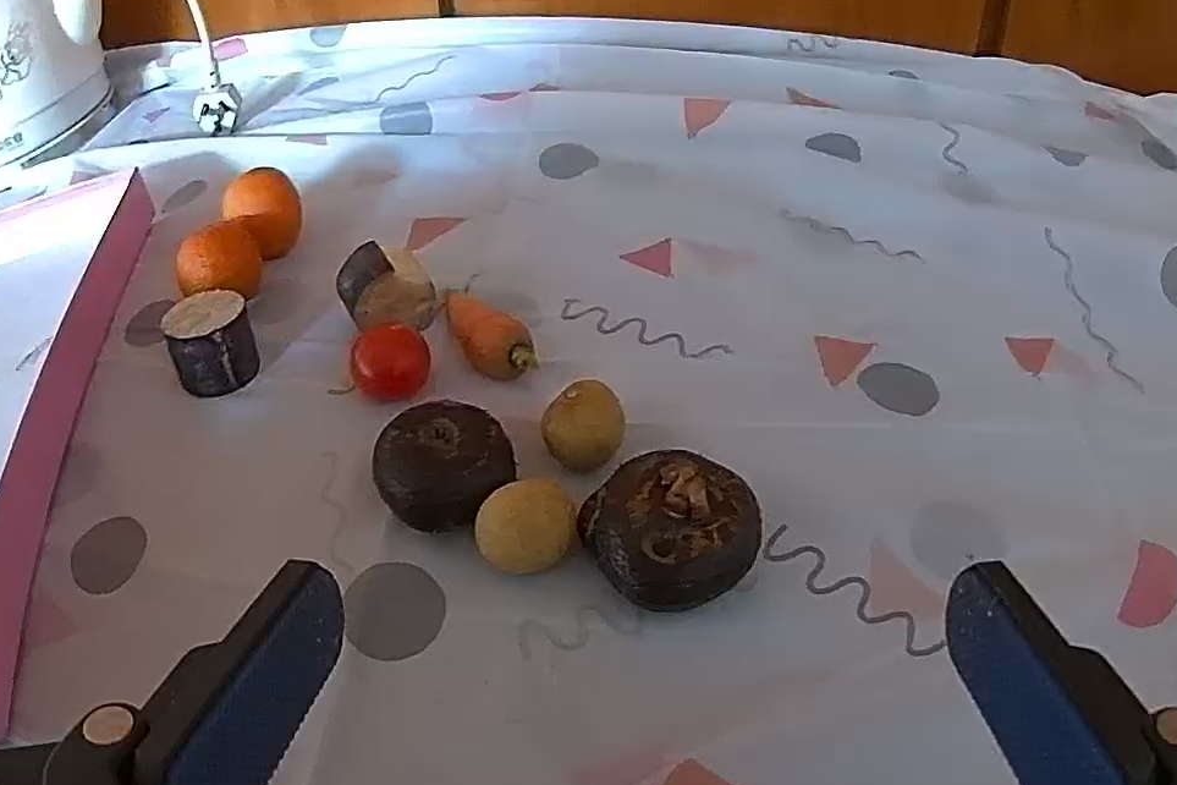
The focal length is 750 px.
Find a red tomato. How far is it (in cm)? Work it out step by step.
Pixel: (390, 360)
Edges: (390, 323), (390, 400)
Apparent size = 400 - 323 = 77 px
Real size ≈ 2.6 cm
Distance = focal length * real size / apparent size = 750 * 2.6 / 77 = 25.3 cm
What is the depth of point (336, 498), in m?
0.216
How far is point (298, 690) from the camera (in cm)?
8.9
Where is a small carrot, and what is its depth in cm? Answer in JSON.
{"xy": [491, 338], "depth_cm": 25.2}
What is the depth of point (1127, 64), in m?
0.447
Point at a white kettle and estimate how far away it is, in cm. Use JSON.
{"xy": [37, 78], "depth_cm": 38.1}
